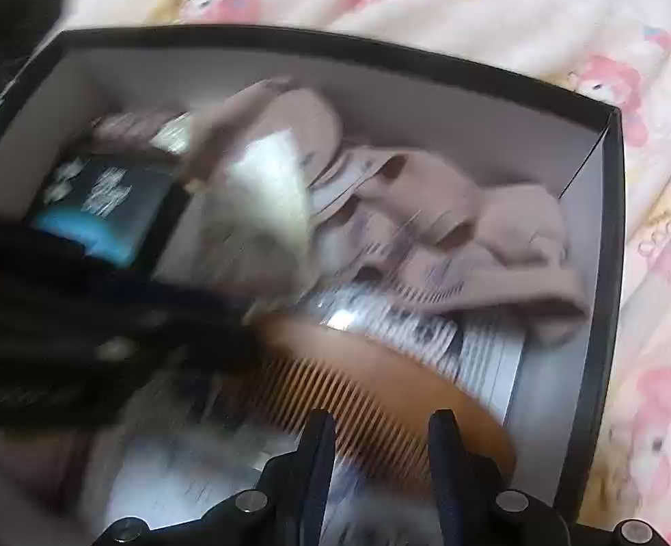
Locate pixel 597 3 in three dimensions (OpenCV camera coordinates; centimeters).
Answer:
(16.1, -18.1, 19.2)

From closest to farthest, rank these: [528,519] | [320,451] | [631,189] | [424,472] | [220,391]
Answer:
[528,519]
[320,451]
[424,472]
[220,391]
[631,189]

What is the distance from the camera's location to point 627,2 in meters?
0.20

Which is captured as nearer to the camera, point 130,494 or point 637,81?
point 130,494

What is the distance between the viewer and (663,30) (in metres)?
0.19

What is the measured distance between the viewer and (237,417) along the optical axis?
12.7 cm

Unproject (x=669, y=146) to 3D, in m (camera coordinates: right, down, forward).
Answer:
(0.185, -0.077, 0.174)

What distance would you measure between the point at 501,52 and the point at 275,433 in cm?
20.8

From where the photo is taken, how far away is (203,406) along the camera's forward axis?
0.429 feet

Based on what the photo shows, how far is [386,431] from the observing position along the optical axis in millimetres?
114

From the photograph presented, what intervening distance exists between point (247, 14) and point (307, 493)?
0.804ft

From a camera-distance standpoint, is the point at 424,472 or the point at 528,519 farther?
the point at 424,472

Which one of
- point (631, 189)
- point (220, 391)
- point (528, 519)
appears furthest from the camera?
point (631, 189)

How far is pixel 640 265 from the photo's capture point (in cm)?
15.5

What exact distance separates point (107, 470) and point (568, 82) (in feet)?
0.92

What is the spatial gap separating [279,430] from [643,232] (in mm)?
182

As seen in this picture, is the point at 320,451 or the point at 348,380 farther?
the point at 348,380

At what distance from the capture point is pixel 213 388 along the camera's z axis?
13.1 centimetres

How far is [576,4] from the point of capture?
190mm

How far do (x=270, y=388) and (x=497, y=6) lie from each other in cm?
22.7

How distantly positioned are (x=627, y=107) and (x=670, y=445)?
0.18 metres

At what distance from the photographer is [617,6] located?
0.19 meters

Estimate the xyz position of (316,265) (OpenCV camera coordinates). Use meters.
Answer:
(-0.006, -0.002, 0.135)
